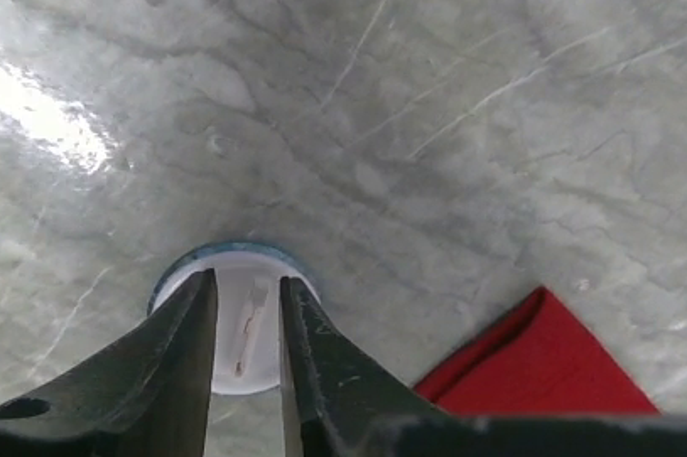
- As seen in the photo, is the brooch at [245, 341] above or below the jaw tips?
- The brooch at [245, 341] appears below the jaw tips in the photo.
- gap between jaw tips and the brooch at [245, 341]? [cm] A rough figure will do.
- I'd put it at 2 centimeters.
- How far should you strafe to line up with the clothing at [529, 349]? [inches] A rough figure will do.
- Close to 3 inches to the right.
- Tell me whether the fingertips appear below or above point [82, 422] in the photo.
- The fingertips appear above point [82, 422] in the photo.
